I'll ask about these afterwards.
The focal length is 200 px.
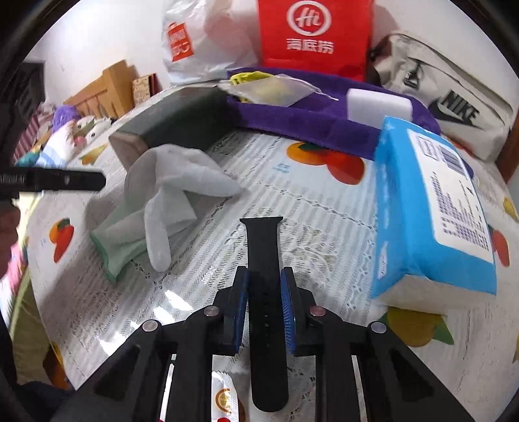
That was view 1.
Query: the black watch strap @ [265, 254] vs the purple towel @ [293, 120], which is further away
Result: The purple towel.
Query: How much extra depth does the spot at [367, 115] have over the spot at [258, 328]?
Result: 9.7 cm.
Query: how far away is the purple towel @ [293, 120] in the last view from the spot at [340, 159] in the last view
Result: 6.4 cm.
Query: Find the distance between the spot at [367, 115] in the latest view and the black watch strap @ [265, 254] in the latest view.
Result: 20.2 cm.
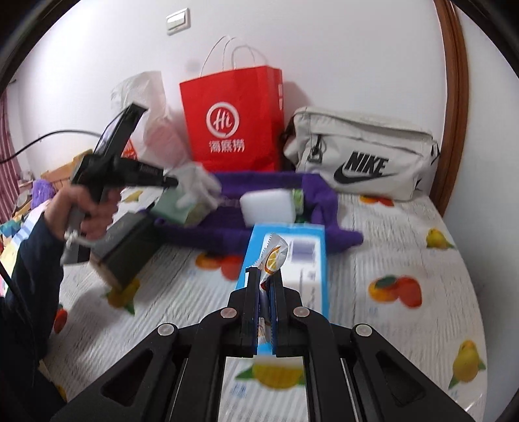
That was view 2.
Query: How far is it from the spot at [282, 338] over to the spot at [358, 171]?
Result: 38.4 cm.
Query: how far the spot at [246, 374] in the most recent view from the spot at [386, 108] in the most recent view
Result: 60.8 cm.
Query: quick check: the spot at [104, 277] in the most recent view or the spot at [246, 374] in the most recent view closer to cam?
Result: The spot at [246, 374] in the most recent view.
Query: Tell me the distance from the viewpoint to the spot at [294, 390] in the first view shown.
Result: 8.0 cm.
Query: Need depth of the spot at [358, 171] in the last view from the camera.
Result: 37.0 cm.
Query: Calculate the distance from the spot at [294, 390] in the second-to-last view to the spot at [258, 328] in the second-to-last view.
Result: 4.6 cm.
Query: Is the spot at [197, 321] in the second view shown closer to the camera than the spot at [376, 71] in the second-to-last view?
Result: Yes.
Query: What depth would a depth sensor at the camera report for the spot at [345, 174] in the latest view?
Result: 38.3 cm.
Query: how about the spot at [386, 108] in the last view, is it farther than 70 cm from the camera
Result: No.
